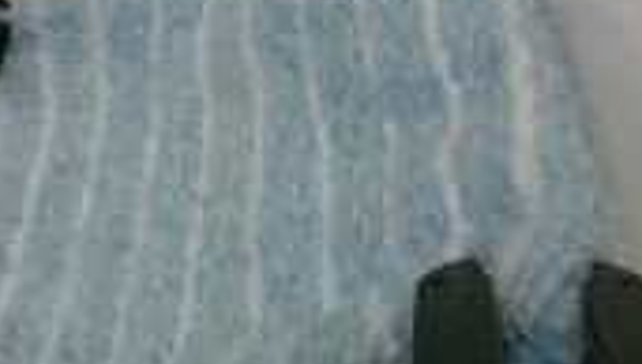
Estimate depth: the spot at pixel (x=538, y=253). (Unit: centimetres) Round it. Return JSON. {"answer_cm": 12}
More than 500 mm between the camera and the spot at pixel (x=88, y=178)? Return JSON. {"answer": false}
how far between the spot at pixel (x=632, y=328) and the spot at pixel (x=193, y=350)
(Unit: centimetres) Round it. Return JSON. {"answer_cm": 9}
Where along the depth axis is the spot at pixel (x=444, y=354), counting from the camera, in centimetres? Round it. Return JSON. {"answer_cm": 8}
